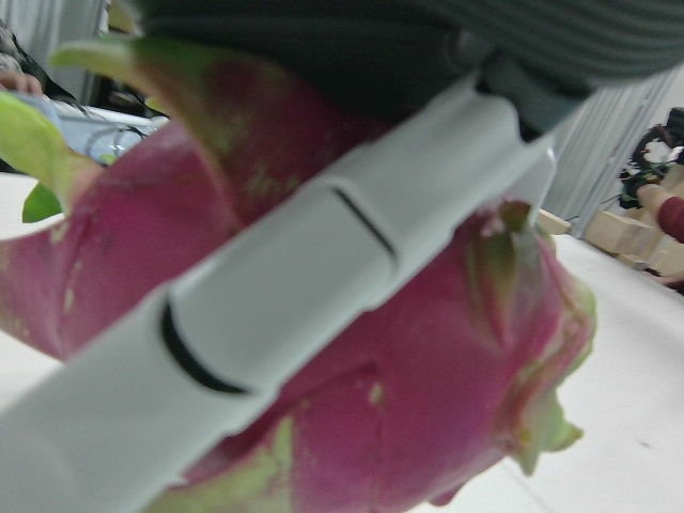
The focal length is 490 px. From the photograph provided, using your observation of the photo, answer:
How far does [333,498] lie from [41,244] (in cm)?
7.5

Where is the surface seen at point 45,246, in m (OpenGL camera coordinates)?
(-0.059, 0.002, -0.098)

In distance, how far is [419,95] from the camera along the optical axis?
0.085m

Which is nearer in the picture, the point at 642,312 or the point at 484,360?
the point at 484,360

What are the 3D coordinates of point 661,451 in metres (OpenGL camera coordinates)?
(0.244, -0.152, -0.378)

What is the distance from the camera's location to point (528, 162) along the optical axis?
7.3 centimetres

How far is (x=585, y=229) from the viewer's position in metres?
1.004

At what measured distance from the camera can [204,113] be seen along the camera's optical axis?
79 millimetres

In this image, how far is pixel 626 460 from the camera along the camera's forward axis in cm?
35.3

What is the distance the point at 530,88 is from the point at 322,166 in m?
0.034

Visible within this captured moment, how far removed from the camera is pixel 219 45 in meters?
0.082

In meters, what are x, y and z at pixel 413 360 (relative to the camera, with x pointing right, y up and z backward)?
(0.012, -0.018, -0.085)

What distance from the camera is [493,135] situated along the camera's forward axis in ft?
0.221

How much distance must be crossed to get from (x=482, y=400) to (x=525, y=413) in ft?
0.036

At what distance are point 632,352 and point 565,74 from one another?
1.882 feet

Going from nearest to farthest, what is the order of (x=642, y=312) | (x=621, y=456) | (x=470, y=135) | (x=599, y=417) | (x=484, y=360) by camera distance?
(x=470, y=135) → (x=484, y=360) → (x=621, y=456) → (x=599, y=417) → (x=642, y=312)

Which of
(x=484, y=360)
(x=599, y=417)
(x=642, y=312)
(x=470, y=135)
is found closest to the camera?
(x=470, y=135)

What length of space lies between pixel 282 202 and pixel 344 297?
28 mm

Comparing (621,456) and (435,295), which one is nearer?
(435,295)

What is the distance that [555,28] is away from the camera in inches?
2.42

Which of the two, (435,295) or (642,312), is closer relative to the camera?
(435,295)

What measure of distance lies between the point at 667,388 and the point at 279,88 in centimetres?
55.0

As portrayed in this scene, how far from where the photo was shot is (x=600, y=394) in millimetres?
426
